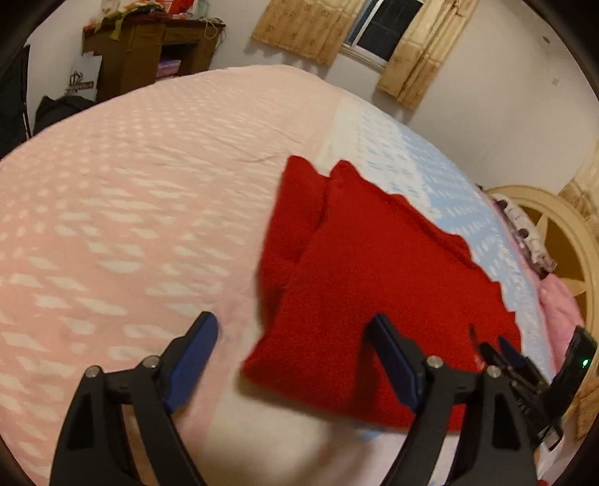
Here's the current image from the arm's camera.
The spot at (x=176, y=138) is how far from the spot at (x=376, y=142)?
a. 416 millimetres b. 195 millimetres c. 91 millimetres
a
The spot at (x=264, y=131) is how far from the spot at (x=119, y=265)?
a. 50 millimetres b. 109 millimetres c. 238 millimetres d. 521 millimetres
c
The spot at (x=395, y=363) is how far from the spot at (x=149, y=319)?
a. 215 millimetres b. 118 millimetres c. 64 millimetres
b
What distance is the spot at (x=176, y=138) from the camera at?
a. 190 millimetres b. 385 millimetres
a
How much distance separates the camera from the spot at (x=119, y=265)?
a. 51 millimetres b. 212 millimetres c. 104 millimetres d. 432 millimetres
c
